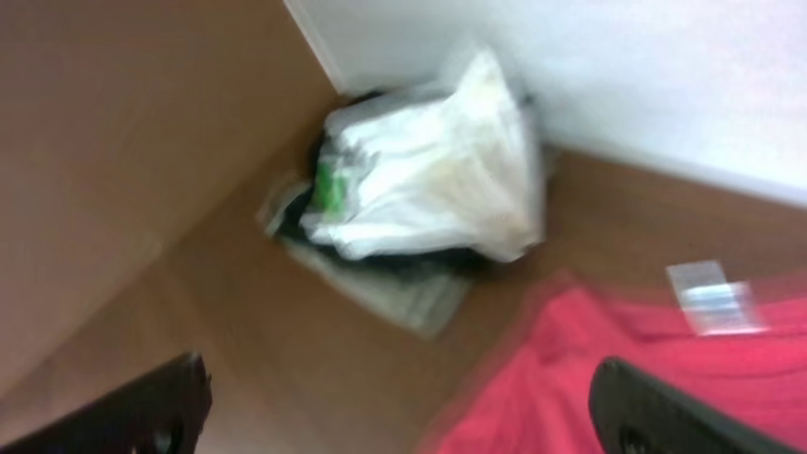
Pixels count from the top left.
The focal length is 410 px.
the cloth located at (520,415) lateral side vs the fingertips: right
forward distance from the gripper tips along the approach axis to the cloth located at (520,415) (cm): 15
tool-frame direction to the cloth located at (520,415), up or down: down
